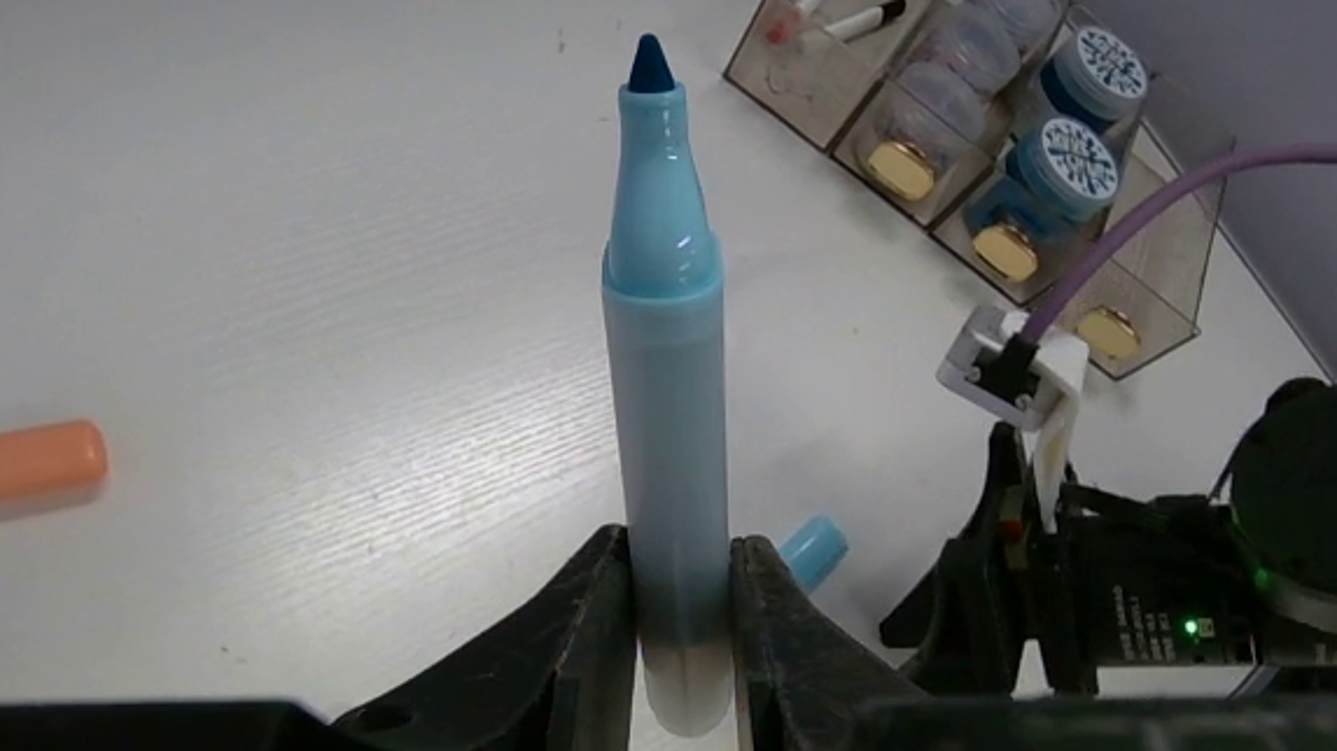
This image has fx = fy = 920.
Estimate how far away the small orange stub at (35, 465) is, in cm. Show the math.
Actual span ≈ 2.2 cm
Edges: (29, 430), (40, 492)
Apparent span = √((40 − 29)² + (492 − 430)²) = 63 px
Distance = focal length × actual span / apparent span = 920 × 2.2 / 63 = 32.1 cm
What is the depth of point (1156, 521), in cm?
32.0
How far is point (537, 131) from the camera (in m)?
0.472
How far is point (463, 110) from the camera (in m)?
0.457
